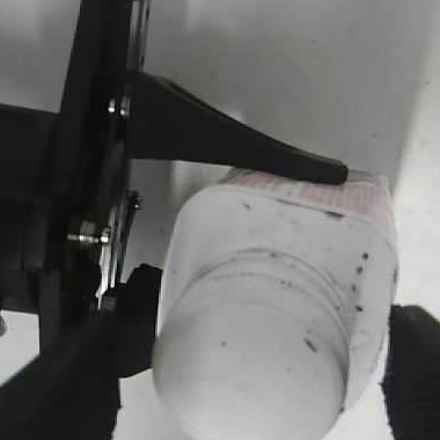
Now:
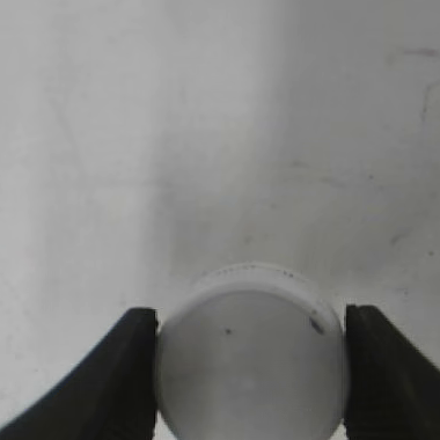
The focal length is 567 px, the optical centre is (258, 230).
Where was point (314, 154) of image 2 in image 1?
out of view
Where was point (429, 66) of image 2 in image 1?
out of view
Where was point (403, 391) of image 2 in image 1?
on the gripper
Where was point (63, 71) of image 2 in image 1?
out of view
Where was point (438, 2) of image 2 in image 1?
out of view
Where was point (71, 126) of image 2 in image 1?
out of view
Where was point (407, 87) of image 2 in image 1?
out of view
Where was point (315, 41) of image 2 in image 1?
out of view
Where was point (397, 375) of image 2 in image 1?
on the gripper
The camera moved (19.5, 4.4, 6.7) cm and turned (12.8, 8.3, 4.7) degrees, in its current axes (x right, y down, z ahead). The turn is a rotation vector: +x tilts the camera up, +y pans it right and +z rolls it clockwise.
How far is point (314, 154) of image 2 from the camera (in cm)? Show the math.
Match in image 1: out of view, so can't triangulate
Depth ~ 13.1 cm
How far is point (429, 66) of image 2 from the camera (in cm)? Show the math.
Match in image 1: out of view, so can't triangulate
Depth ~ 12.5 cm
